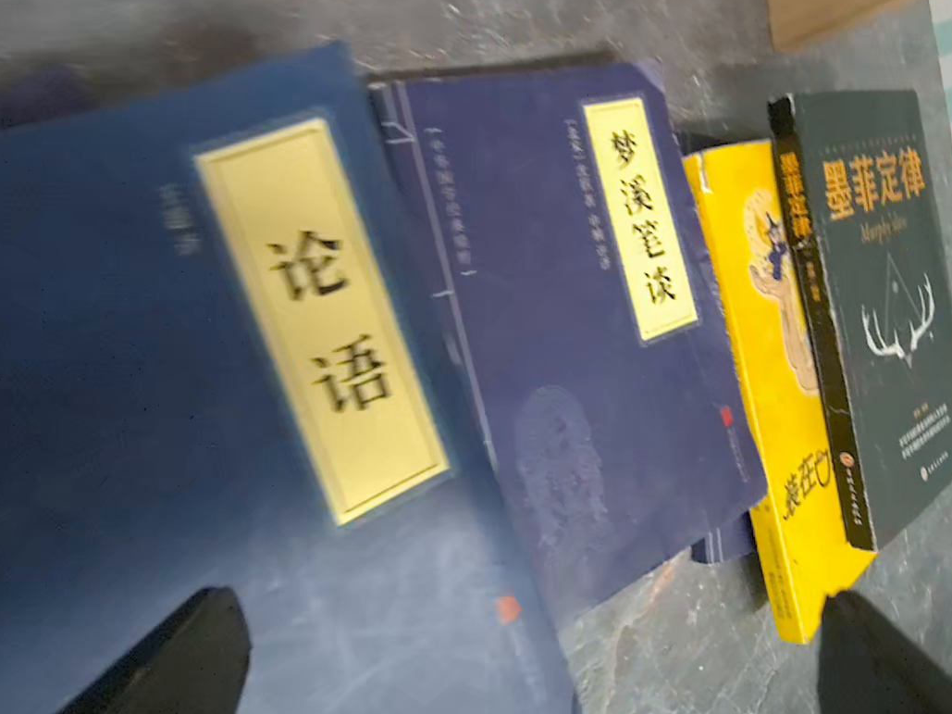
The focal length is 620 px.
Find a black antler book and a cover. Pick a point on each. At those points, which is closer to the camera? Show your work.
Black antler book: at (850, 147), depth ≈ 32.3 cm
Cover: at (536, 163), depth ≈ 23.4 cm
Compare the depths: 23.4 < 32.3
Closer to the camera: cover
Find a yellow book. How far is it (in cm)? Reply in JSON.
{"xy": [813, 564], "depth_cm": 28.9}
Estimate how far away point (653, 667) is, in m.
0.254
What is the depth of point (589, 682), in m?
0.234
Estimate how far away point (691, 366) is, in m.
0.261
